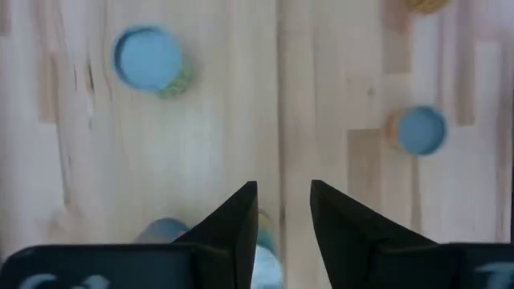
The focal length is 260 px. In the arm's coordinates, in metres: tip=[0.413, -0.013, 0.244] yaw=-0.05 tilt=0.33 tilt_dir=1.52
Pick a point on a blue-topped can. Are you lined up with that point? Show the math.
Blue-topped can: at (152, 67)
Going straight down, the gripper lands at: (268, 159)
Error right in the picture ≈ -0.113 m
Error up in the picture ≈ 0.095 m
Picture right, in the arm's axes = (cos(yaw), sin(yaw)) = (cos(-0.05), sin(-0.05)) = (0.999, -0.050)
Picture up, in the arm's axes = (-sin(yaw), cos(yaw)) = (0.050, 0.999)
Move = error right * picture right + error up * picture up = -0.113 * (0.999, -0.050) + 0.095 * (0.050, 0.999) = (-0.108, 0.101) m
Target = tip + move = (0.413, -0.013) + (-0.108, 0.101) = (0.305, 0.088) m
Distance to move = sqrt((-0.108)^2 + 0.101^2) = 0.148 m
Lined up (within 0.02 m)? 0.148 >= 0.02, so no
